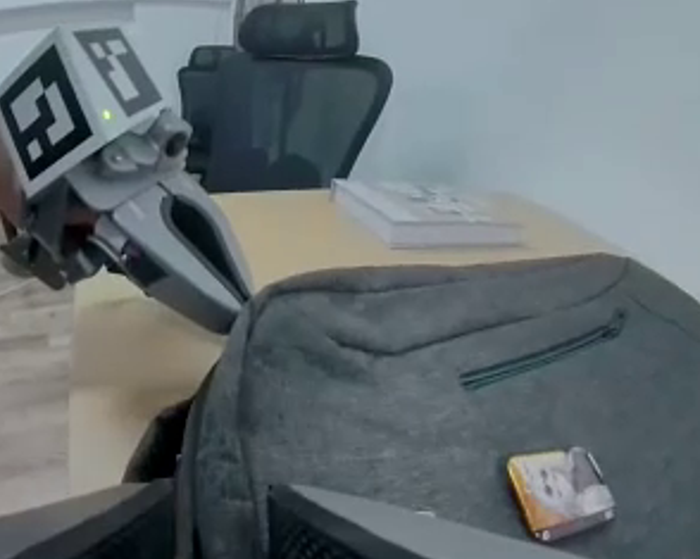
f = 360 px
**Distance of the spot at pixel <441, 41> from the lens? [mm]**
1008 mm

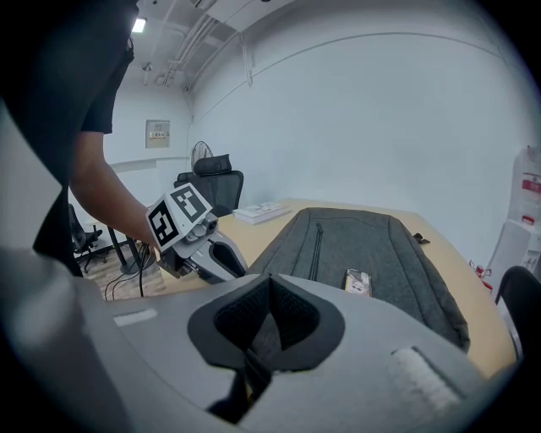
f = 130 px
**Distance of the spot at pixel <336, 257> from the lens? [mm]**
223 mm

